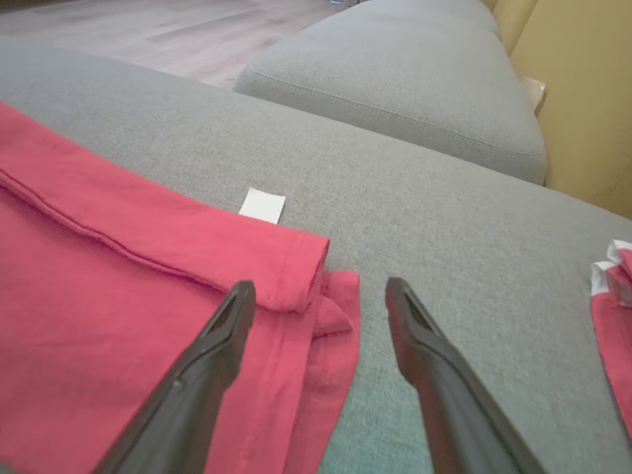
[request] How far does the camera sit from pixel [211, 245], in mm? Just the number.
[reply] 167
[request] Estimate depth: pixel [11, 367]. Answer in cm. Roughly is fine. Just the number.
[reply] 11
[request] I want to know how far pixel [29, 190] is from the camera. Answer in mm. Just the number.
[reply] 155
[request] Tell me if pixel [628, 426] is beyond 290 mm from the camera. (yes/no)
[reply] no
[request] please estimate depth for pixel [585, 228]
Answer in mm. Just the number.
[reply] 290
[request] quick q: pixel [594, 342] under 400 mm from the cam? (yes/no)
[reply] yes
